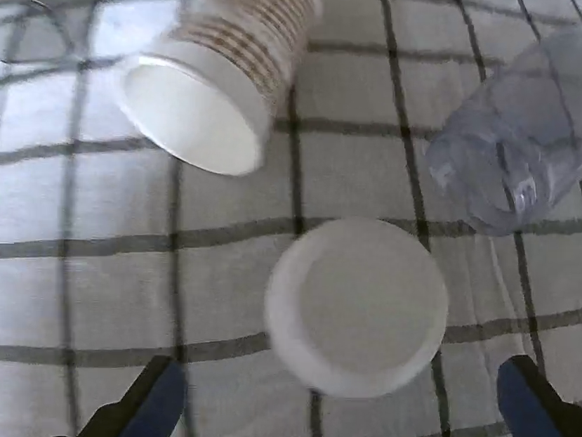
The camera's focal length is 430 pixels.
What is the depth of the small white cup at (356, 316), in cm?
14.4
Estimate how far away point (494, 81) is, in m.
0.18
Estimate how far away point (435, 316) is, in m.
0.14
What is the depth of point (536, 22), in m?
0.26
